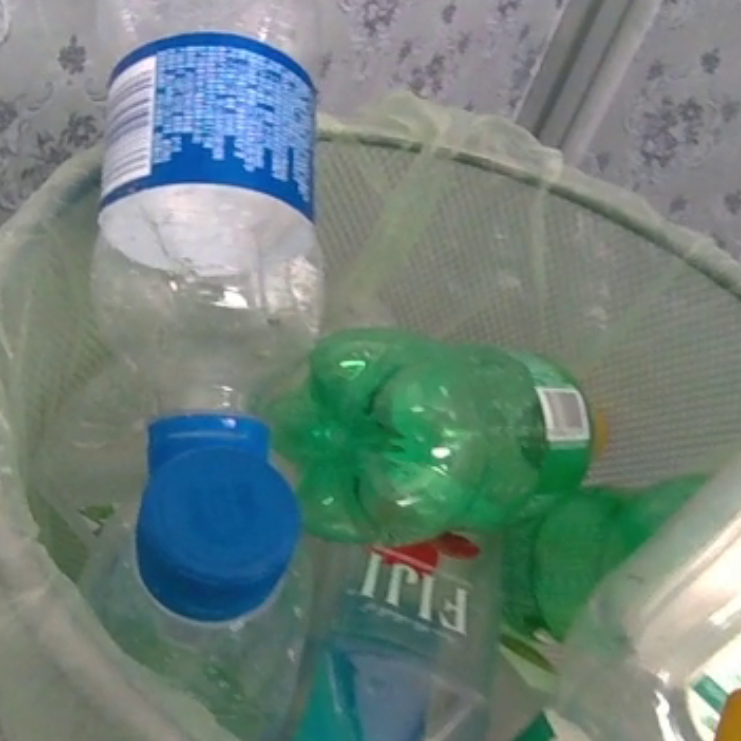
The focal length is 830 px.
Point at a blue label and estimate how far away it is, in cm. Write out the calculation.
Location: (212, 176)
Edges: (109, 117), (313, 129)
Size in pixels = √((313 − 109)² + (129 − 117)²) = 204 px
Real size ≈ 5.3 cm
Distance = focal length × real size ÷ size in pixels = 830 × 5.3 ÷ 204 = 21.6 cm
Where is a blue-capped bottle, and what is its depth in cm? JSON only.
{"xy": [216, 514], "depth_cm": 16.6}
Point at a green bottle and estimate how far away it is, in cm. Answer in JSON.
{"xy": [444, 440], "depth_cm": 21.7}
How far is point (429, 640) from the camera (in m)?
0.227
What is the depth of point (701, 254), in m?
0.290
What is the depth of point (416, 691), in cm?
21.6
